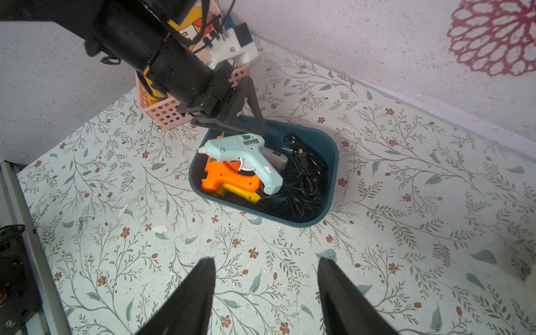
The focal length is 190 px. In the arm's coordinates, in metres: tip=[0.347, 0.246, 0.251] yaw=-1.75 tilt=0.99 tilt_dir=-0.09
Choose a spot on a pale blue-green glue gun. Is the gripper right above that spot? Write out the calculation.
Pale blue-green glue gun: at (241, 148)
Spot straight below the gripper: (285, 277)
Gap right in the image ≈ -0.061 m
Gap up in the image ≈ 0.169 m
Image right, in the arm's axes = (cos(yaw), sin(yaw)) = (cos(-1.75), sin(-1.75)) = (-0.178, -0.984)
Image up, in the arm's axes = (-sin(yaw), cos(yaw)) = (0.984, -0.178)
Move = gap right × image right + gap up × image up = -0.061 × (-0.178, -0.984) + 0.169 × (0.984, -0.178) = (0.177, 0.030) m
Target = tip + move = (0.347, 0.246) + (0.177, 0.030) = (0.524, 0.276) m
Length of the move = √(0.177² + 0.030²) = 0.180 m
Lined up (within 0.02 m)? 0.180 ≥ 0.02, so no
